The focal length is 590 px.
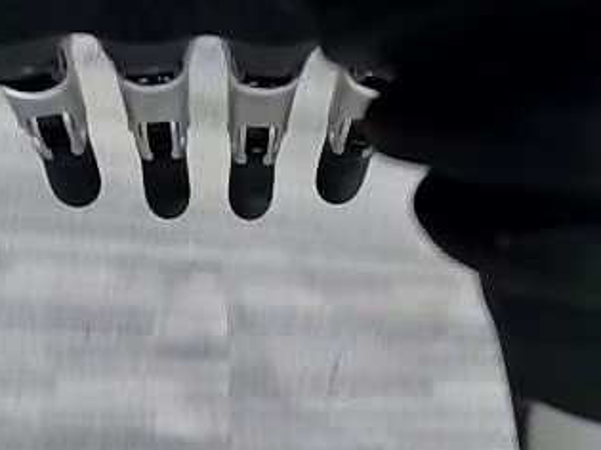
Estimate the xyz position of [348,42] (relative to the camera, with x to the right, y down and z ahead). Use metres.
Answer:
(0.005, -0.018, 0.066)

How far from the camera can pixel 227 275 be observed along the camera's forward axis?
24.74 inches

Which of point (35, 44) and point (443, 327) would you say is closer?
point (35, 44)

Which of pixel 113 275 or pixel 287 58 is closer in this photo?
pixel 287 58

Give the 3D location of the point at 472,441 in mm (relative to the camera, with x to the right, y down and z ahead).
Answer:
(204, 256, 690)

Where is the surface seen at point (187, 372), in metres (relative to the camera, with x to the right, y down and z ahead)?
(-0.115, 0.150, 0.586)

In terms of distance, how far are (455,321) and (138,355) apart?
0.377 meters

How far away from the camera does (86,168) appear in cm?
17.3

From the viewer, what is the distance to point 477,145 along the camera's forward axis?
0.187ft

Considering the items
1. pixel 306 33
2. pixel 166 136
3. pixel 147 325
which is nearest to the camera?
pixel 306 33

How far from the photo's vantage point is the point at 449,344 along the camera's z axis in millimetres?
710

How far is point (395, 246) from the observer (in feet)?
2.343

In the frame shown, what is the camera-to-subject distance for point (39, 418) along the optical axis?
522 millimetres

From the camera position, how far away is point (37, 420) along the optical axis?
1.709 ft

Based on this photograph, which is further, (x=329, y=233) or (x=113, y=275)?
(x=329, y=233)

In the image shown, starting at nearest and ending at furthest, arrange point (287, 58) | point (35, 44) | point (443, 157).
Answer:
point (443, 157)
point (35, 44)
point (287, 58)

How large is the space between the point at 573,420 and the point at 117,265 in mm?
568

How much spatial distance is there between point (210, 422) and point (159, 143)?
463mm

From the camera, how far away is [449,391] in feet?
2.280

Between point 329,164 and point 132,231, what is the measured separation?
456 millimetres

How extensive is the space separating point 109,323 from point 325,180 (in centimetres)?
44.0

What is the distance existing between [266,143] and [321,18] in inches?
4.66

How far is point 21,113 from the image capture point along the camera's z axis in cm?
14.4
